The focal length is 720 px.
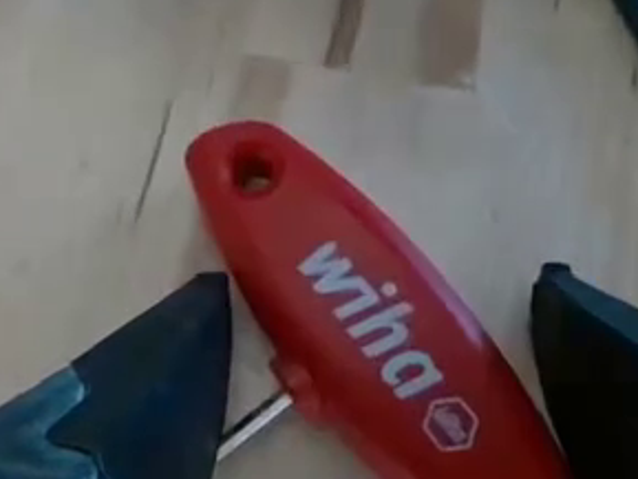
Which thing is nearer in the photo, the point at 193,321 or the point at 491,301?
the point at 193,321

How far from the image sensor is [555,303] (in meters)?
0.096

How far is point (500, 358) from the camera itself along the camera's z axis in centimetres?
9.9

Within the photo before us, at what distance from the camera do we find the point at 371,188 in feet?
0.394

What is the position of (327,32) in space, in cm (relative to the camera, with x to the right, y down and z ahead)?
(0.2, -3.9, 13.2)

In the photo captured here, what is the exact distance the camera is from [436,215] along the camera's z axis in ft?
0.389

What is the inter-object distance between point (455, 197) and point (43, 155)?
7.1 cm

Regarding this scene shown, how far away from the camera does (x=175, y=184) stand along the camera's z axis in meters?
0.120

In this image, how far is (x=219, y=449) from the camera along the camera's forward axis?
105 millimetres

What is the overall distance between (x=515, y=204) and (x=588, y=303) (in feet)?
0.102

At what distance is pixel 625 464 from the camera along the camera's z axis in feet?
0.267

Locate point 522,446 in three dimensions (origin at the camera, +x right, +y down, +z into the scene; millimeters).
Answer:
(26, 26, 94)

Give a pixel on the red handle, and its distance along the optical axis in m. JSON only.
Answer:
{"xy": [376, 343], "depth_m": 0.097}

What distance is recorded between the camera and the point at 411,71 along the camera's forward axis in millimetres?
129

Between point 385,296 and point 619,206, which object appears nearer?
point 385,296

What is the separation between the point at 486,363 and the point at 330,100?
5.5 cm

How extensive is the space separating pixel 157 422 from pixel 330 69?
0.076 m

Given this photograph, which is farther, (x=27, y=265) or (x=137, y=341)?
(x=27, y=265)
